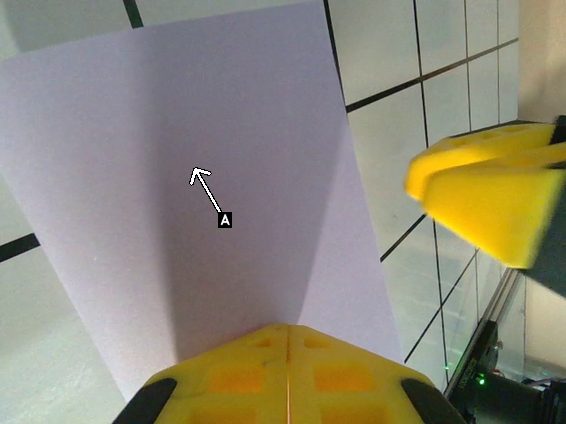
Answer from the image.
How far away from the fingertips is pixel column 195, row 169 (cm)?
6.6 centimetres
